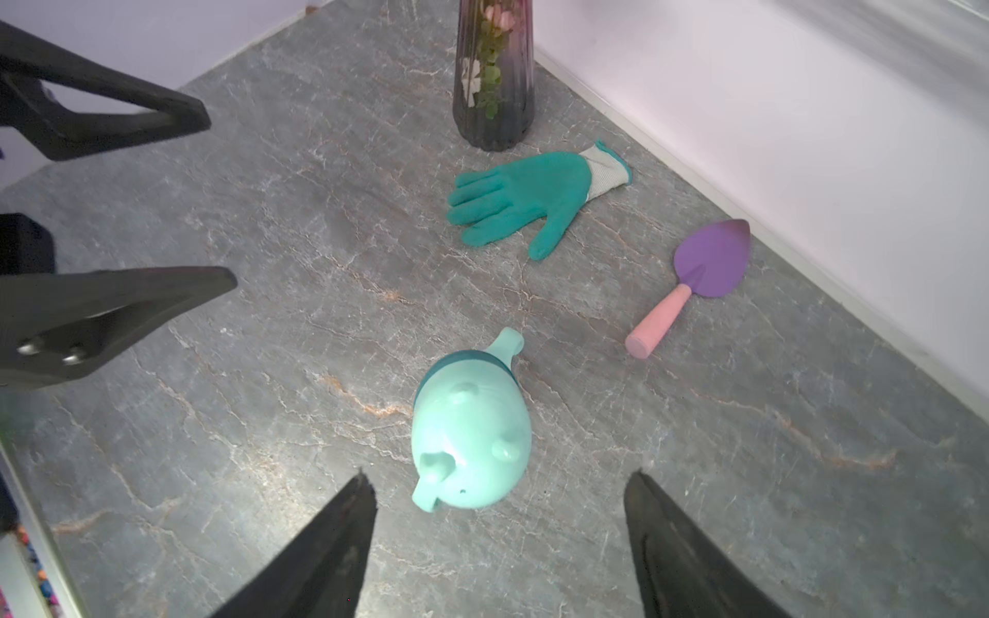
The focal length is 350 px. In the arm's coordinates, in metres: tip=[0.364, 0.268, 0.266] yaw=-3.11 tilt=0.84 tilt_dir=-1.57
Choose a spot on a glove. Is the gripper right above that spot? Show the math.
Glove: at (544, 185)
Where the gripper would land: (492, 476)
Error right in the picture ~ 0.062 m
Error up in the picture ~ 0.283 m
Picture right, in the arm's axes = (cos(yaw), sin(yaw)) = (cos(-3.11), sin(-3.11)) = (-1.000, -0.032)
Picture up, in the arm's axes = (-sin(yaw), cos(yaw)) = (0.032, -1.000)
Move = error right * picture right + error up * picture up = 0.062 * (-1.000, -0.032) + 0.283 * (0.032, -1.000) = (-0.053, -0.285) m
Goal = tip + move = (0.364, 0.268) + (-0.053, -0.285) = (0.311, -0.017) m
Length of the move = sqrt((-0.053)**2 + (-0.285)**2) = 0.290 m
Lined up (within 0.02 m)? 0.290 >= 0.02, so no
